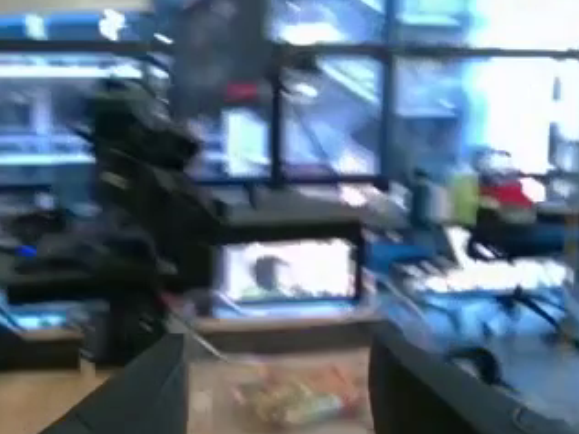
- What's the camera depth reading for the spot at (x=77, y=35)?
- ~3.35 m
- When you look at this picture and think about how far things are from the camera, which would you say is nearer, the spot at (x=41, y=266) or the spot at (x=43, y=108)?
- the spot at (x=41, y=266)
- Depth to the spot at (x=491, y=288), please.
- ~3.78 m
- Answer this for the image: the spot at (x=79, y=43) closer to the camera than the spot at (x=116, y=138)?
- no
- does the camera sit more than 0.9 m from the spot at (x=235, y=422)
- no
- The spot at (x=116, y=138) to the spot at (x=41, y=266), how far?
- ~0.38 m
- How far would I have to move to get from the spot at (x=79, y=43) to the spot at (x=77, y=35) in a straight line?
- ~0.04 m
